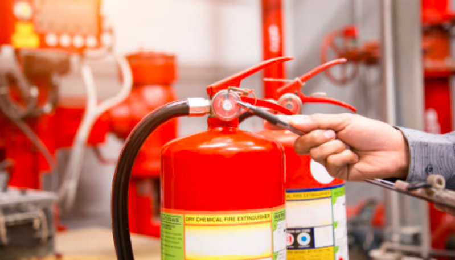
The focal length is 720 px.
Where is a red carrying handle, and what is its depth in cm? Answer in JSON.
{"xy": [242, 75], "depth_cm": 97.0}
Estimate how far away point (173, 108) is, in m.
0.977
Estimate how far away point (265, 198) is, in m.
0.940
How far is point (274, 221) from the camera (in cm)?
94.5
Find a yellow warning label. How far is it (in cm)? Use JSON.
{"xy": [227, 218], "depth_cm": 91.9}
